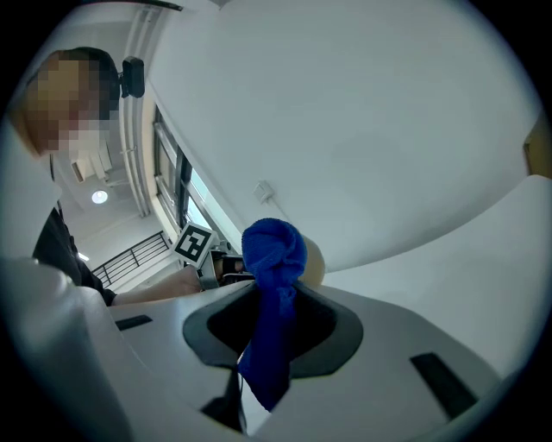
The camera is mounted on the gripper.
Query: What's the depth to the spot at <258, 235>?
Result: 0.10 meters
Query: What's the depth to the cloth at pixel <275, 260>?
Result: 0.09 meters
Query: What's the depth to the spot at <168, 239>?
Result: 3.52 meters
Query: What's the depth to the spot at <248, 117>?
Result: 0.52 meters
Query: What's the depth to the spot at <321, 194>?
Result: 0.50 meters
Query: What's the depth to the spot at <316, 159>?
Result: 0.45 meters
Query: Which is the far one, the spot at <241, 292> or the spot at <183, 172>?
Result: the spot at <183, 172>
